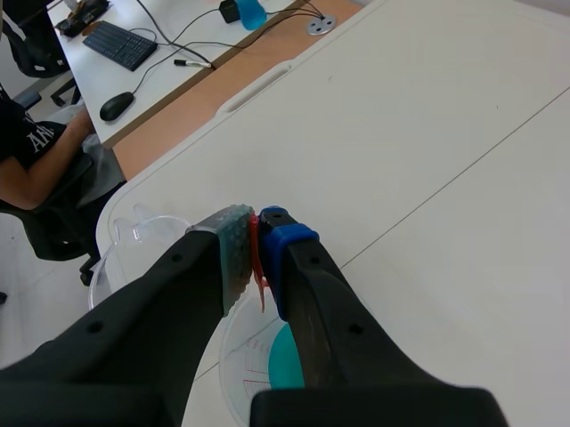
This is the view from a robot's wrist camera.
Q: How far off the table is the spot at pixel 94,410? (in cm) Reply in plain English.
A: It's 24.4 cm up.
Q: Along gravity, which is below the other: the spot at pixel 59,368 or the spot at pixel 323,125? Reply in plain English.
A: The spot at pixel 323,125 is lower.
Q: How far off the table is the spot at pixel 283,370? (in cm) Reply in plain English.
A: Its height is 2.4 cm.
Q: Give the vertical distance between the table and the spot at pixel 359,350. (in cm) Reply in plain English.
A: It's 21.9 cm up.
